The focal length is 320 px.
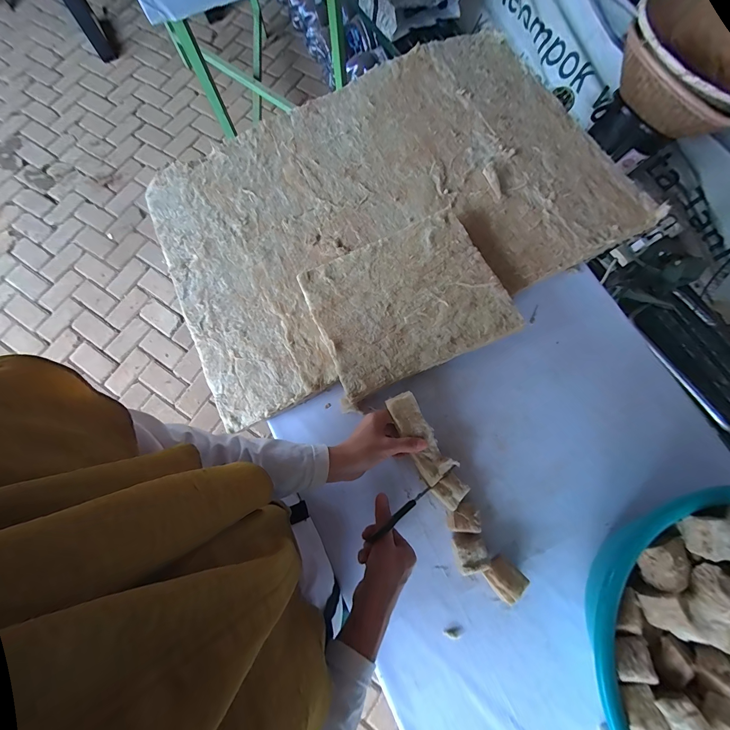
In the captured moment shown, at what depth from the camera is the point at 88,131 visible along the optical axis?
156.5 cm

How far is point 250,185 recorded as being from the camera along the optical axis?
0.594m

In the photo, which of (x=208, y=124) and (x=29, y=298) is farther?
(x=208, y=124)

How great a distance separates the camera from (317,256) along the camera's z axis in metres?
0.552

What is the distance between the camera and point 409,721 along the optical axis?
41.9 centimetres

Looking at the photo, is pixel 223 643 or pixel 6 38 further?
pixel 6 38

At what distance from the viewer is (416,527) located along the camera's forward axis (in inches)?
18.53

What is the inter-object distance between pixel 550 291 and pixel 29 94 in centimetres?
248.1

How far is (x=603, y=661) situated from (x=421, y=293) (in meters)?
0.480

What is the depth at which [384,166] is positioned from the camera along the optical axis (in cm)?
58.9

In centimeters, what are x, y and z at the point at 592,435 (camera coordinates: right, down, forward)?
(34.7, 10.8, 48.7)

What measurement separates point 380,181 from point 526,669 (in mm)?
780

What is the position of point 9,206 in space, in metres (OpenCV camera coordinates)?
(-1.574, -0.701, 1.415)

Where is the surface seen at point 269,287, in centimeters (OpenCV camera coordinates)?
(-16.1, -13.1, 54.0)

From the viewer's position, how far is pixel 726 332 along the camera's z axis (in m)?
0.915

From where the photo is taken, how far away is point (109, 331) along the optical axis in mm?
1357

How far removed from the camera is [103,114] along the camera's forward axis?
1.631m

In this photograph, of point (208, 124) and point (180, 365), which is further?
point (208, 124)

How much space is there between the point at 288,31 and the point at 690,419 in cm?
278.8

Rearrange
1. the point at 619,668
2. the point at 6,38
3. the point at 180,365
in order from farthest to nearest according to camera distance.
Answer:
the point at 6,38
the point at 180,365
the point at 619,668

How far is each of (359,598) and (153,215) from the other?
27.62 inches

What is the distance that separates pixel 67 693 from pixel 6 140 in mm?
2350

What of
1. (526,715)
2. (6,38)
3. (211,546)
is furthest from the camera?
(6,38)
